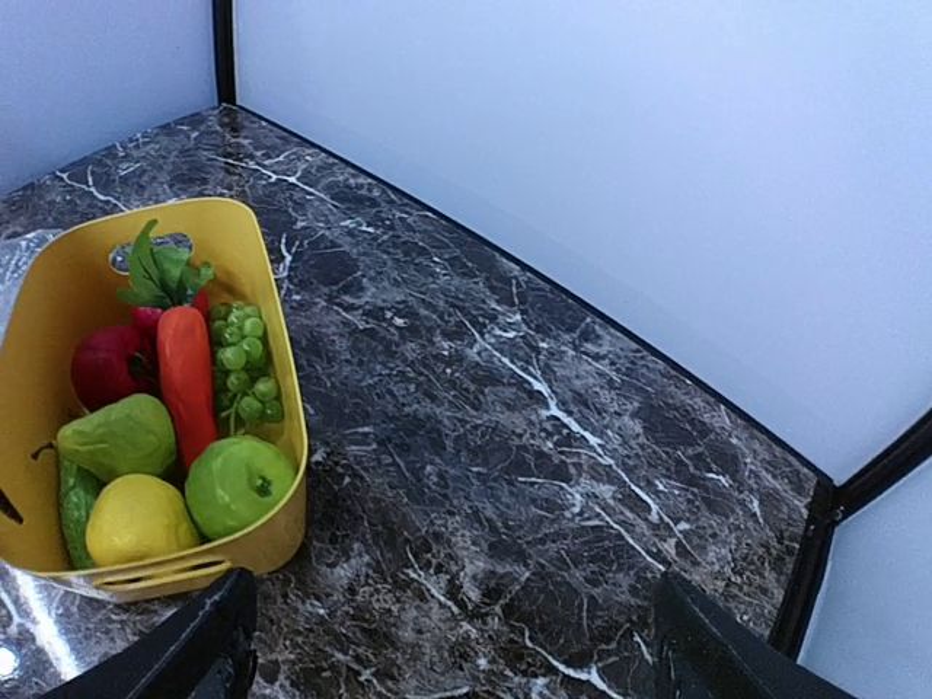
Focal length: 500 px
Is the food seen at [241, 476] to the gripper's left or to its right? Left
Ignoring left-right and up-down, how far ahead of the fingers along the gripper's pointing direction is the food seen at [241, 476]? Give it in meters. 0.152 meters
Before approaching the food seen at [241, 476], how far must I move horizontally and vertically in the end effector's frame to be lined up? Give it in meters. 0.128 meters to the left / 0.099 meters down
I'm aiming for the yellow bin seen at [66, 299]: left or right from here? Left
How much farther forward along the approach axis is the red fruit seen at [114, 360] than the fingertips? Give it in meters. 0.221 meters
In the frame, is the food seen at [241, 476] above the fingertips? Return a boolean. True
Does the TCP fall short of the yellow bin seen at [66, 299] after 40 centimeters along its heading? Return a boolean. False
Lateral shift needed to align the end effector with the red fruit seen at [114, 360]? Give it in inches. 10.1 inches to the left
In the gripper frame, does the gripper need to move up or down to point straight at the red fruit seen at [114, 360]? Down
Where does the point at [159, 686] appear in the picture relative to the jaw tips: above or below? Below
